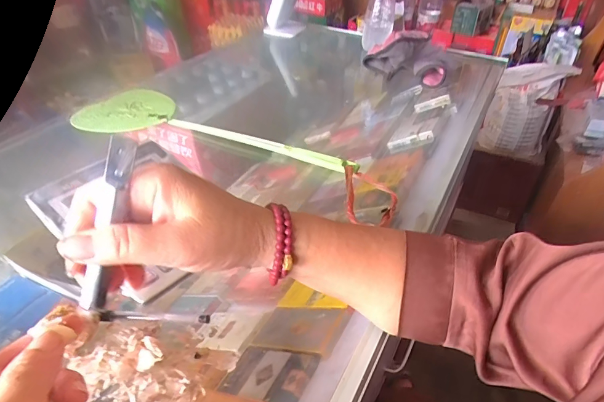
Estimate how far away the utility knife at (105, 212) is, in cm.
22.1
